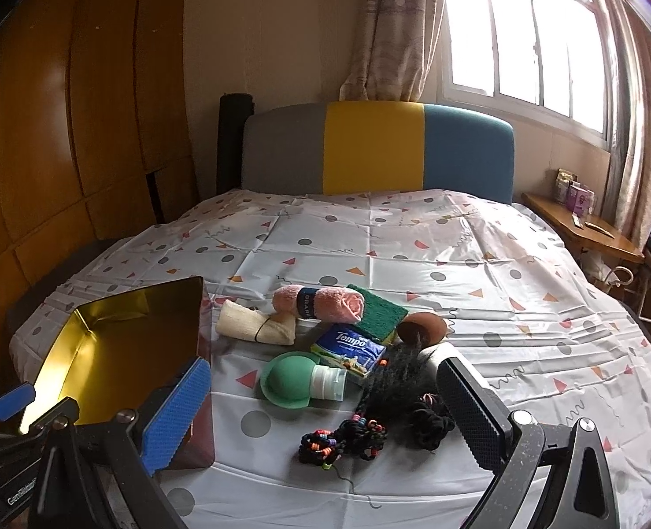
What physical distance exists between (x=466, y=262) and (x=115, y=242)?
1.020m

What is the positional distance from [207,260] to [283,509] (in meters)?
0.492

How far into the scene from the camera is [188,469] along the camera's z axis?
0.179 meters

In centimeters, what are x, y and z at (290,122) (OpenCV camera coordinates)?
(-14.0, -58.4, 99.9)

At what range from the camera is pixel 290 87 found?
1122mm

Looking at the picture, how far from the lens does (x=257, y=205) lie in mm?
812

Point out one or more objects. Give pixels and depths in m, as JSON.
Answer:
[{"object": "bottle", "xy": [287, 379], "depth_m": 0.256}, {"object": "green sponge", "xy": [378, 312], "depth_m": 0.347}, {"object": "brown ball", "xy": [422, 328], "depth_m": 0.311}, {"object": "cream cloth roll", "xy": [254, 328], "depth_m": 0.330}, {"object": "Tempo tissue pack", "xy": [351, 350], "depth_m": 0.296}, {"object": "pink rolled towel", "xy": [320, 304], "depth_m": 0.315}]

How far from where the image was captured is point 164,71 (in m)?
0.990

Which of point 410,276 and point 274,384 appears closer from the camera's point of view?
point 274,384

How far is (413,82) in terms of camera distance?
2.850ft

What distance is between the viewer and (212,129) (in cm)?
131.5

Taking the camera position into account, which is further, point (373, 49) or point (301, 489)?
point (373, 49)

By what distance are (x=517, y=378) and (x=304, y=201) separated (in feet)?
2.390

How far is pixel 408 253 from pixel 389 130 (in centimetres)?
59.7

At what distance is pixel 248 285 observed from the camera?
0.453 m

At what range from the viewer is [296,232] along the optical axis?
2.104 feet

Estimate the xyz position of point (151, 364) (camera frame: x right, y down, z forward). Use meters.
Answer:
(-0.236, 0.133, 0.293)

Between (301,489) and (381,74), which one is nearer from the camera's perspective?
(301,489)
